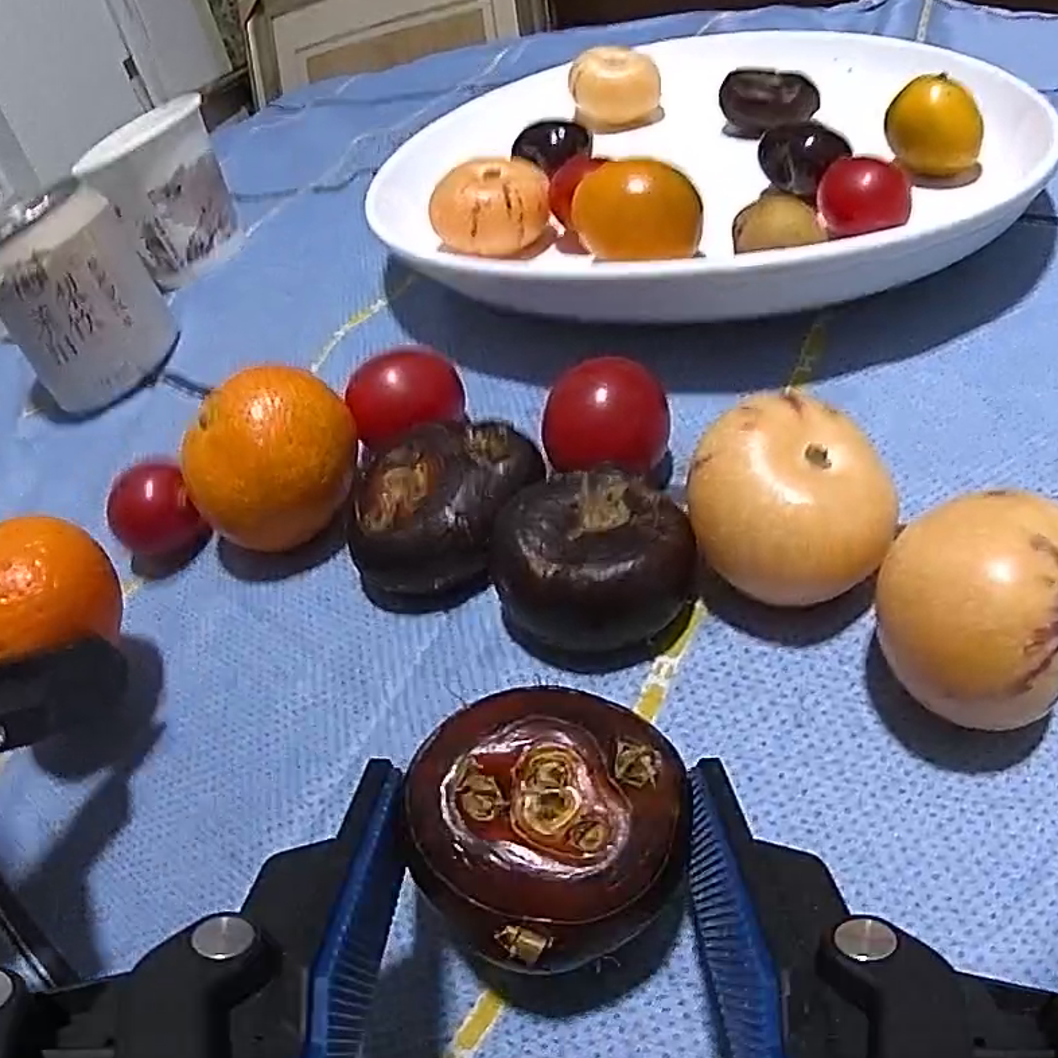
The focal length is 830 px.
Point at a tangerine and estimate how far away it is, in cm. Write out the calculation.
Location: (269, 448)
Edges: (216, 529), (325, 384)
Span in the image = sqrt((325 - 216)^2 + (529 - 384)^2) = 181 px
Actual span ≈ 4.3 cm
Depth = focal length * actual span / span in the image = 830 * 4.3 / 181 = 19.7 cm
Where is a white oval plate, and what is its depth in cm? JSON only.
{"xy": [860, 72], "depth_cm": 30.9}
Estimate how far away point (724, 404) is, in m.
0.206
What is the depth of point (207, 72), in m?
1.315
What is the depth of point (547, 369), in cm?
23.3
